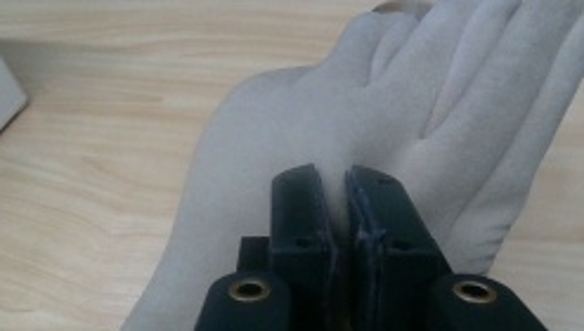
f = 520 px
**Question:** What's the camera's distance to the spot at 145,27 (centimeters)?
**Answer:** 40.0cm

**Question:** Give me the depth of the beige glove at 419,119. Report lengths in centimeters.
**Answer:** 10.8cm

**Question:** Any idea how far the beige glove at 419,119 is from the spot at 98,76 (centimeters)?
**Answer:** 30.7cm

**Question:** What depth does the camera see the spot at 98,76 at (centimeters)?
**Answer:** 36.3cm

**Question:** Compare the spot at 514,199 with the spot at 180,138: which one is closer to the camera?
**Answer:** the spot at 514,199

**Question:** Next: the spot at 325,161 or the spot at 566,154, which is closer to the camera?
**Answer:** the spot at 325,161

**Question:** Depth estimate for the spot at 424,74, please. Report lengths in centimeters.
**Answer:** 11.1cm

